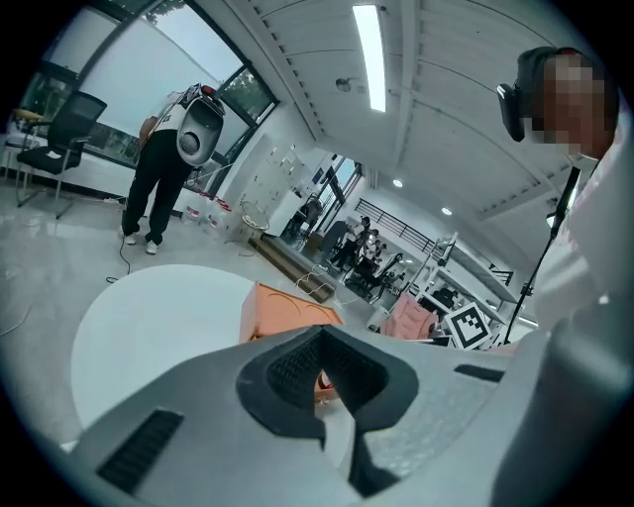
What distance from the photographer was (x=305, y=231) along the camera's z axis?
5164mm

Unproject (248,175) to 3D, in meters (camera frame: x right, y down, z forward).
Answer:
(-1.119, -1.217, 2.112)

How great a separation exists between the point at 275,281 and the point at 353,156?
3.01 metres

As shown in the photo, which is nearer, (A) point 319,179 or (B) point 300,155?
(B) point 300,155

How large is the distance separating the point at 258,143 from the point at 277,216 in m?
1.47

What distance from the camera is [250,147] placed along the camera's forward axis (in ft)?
7.26

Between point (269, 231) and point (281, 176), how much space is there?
3.852ft

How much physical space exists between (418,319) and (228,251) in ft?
9.30

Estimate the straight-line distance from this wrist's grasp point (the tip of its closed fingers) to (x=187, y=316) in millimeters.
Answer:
275

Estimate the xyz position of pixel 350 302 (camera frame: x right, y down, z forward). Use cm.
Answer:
(60.4, 96.7, 274.0)

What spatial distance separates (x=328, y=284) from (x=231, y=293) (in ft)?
7.93

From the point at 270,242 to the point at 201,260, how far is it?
1.68 m

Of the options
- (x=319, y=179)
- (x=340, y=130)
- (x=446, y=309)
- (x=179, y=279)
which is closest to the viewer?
(x=179, y=279)

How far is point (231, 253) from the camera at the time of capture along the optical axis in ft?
6.60

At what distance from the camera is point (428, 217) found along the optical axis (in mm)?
5639

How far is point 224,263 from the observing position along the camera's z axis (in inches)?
65.60

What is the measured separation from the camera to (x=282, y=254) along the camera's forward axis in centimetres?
290.5

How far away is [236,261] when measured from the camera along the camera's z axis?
1889 millimetres

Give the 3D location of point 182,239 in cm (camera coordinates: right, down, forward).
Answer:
(-166.3, -15.7, 146.6)

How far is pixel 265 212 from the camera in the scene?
277.8 centimetres

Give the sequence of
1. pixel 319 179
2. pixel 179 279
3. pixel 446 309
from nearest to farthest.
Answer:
pixel 179 279
pixel 446 309
pixel 319 179

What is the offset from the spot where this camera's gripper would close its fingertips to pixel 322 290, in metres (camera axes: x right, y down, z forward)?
(0.060, 0.609, 2.397)

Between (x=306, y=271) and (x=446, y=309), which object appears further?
(x=306, y=271)

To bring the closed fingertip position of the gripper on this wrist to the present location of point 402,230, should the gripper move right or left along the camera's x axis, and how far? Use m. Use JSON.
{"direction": "right", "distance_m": 3.660}

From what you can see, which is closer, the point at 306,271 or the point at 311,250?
the point at 306,271

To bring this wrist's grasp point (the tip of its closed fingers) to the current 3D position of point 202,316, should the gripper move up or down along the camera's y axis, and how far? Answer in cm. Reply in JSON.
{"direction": "down", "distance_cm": 7.3}

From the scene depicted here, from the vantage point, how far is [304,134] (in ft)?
9.44
